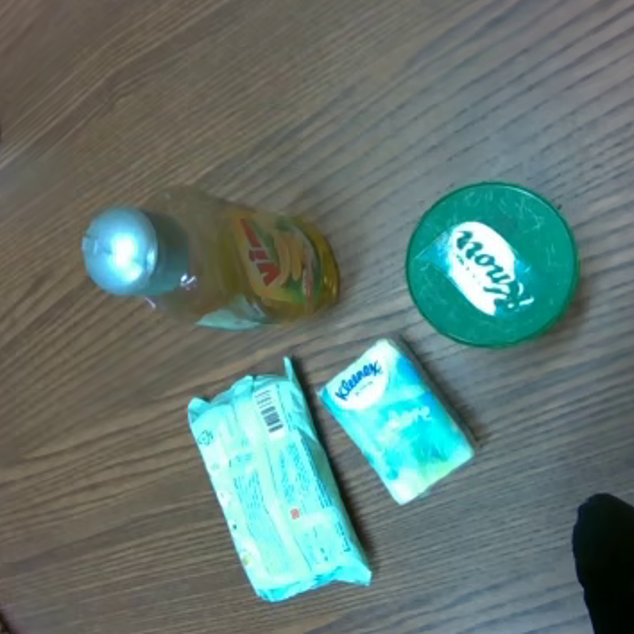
For a viewer looking at a mirror reflection of this photo, which item sits on the right-hand side, the lid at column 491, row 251 or the shiny silver cap at column 133, row 240? Answer: the shiny silver cap
Along a one-metre shelf, which could you line up fewer of, end to end: the shiny silver cap at column 133, row 240 or the lid? Answer: the lid
From the viewpoint of someone facing the lens, which side is the snack packet at column 253, row 428 on when compared to the lid, left or right? Answer: right
After setting the jaws for the shiny silver cap at column 133, row 240 and then reaching for the snack packet at column 253, row 428, is the jaw gap too narrow or too wide? Answer: too narrow
If the snack packet at column 253, row 428 and the shiny silver cap at column 133, row 240 swapped places, would the snack packet at column 253, row 428 look smaller to the camera afterward? Answer: no
With a gradient filter shading the upper part of the frame, which of the snack packet at column 253, row 428 or the bottle at column 228, row 265 receives heavier shading? Answer: the bottle
